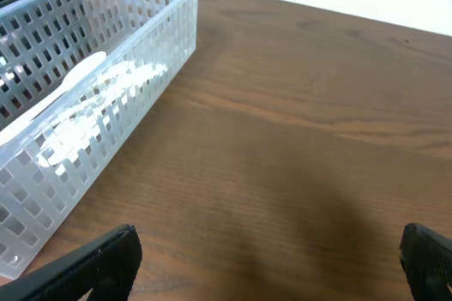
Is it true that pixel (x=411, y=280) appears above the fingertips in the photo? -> no
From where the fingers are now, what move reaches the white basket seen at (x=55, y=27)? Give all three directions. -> left: 227 mm / up: 64 mm / forward: 249 mm
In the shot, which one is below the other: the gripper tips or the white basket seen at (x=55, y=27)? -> the gripper tips
